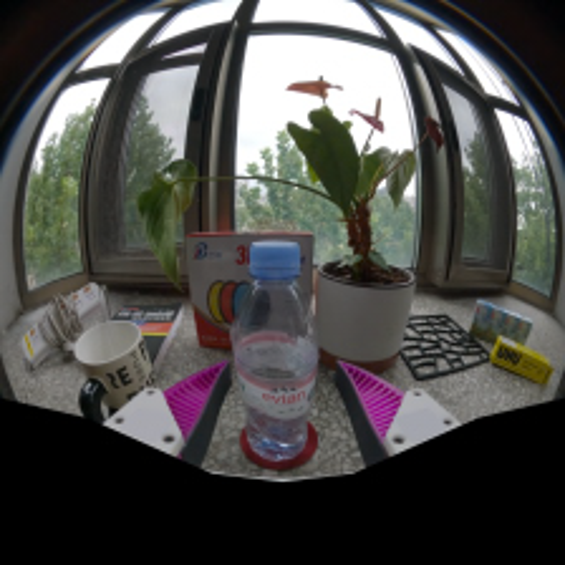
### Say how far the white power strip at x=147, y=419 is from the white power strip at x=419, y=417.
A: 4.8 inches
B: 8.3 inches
A

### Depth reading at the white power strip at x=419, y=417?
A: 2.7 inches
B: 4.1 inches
A

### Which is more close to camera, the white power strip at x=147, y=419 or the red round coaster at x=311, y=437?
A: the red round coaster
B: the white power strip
B

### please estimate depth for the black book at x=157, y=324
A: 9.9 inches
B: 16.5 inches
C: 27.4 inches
B

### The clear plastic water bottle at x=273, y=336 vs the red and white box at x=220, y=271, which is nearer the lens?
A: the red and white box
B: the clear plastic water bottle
B

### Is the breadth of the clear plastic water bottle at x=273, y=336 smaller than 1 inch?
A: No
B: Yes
A

